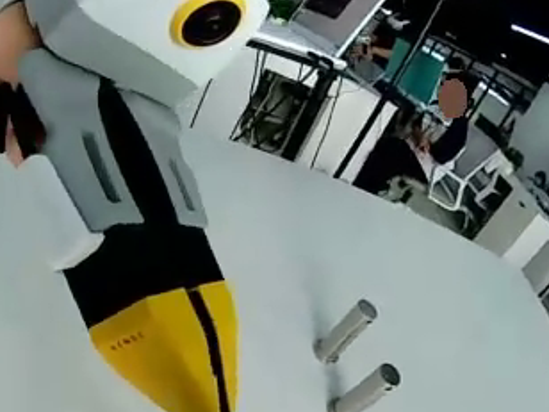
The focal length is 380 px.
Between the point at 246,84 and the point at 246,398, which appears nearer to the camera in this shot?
the point at 246,398

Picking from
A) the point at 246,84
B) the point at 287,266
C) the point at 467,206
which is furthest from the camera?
the point at 467,206

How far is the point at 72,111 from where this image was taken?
10.1cm

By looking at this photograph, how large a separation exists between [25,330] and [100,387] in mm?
65

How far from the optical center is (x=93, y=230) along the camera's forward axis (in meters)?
0.087

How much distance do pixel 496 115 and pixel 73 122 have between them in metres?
6.415

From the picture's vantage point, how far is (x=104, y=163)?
0.102 meters

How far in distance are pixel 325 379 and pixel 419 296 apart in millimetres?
243

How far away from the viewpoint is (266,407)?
0.792 ft

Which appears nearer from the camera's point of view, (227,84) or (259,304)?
(259,304)

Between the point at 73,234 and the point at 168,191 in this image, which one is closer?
the point at 73,234

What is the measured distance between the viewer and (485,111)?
17.162 feet

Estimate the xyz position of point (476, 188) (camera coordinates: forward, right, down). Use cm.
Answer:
(341.5, 204.4, -25.8)

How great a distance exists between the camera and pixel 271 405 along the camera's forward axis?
245mm

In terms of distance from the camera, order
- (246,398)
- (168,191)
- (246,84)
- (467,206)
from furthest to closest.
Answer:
(467,206) > (246,84) > (246,398) > (168,191)

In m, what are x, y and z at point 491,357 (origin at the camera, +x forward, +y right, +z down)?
(0.455, 0.329, 0.197)

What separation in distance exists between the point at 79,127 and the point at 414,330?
41.6 centimetres

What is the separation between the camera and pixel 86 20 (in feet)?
0.303

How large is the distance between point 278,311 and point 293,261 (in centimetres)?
8.1

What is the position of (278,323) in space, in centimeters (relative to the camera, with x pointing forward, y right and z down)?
(31.5, 0.6, 10.1)

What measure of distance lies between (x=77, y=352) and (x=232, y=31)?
210 millimetres

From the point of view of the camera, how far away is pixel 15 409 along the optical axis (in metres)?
0.154

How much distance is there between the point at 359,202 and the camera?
2.027 ft
